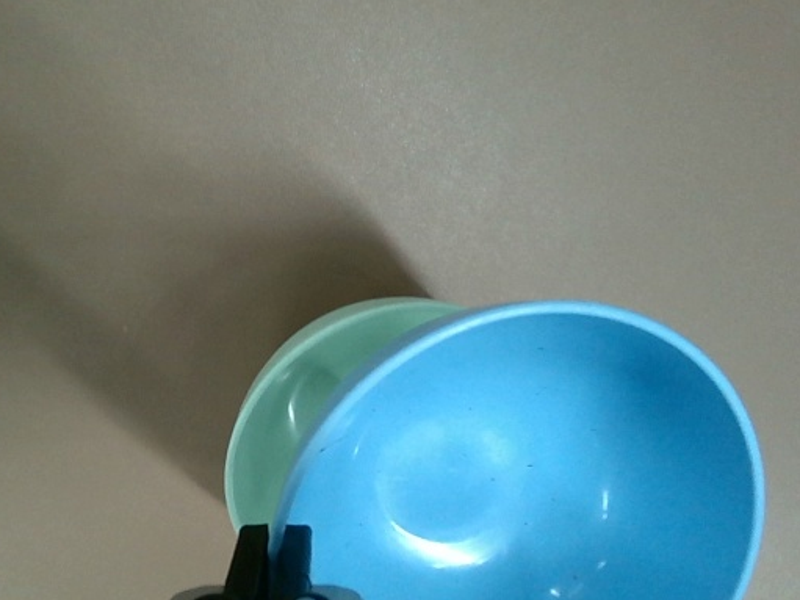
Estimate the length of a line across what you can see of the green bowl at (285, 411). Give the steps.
Actual size ≈ 10.5 cm
Edge pixels: (226, 493), (396, 298)
Apparent size = √((396 - 226)² + (493 - 298)²) = 259 px
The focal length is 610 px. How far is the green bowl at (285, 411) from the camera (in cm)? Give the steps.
Depth = focal length · actual size / apparent size = 610 · 10.5 / 259 = 24.7 cm
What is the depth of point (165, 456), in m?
0.275
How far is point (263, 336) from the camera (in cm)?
26.2
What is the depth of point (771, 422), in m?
0.332
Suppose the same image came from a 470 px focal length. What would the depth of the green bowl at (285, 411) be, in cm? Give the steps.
Depth = focal length · actual size / apparent size = 470 · 10.5 / 259 = 19.1 cm
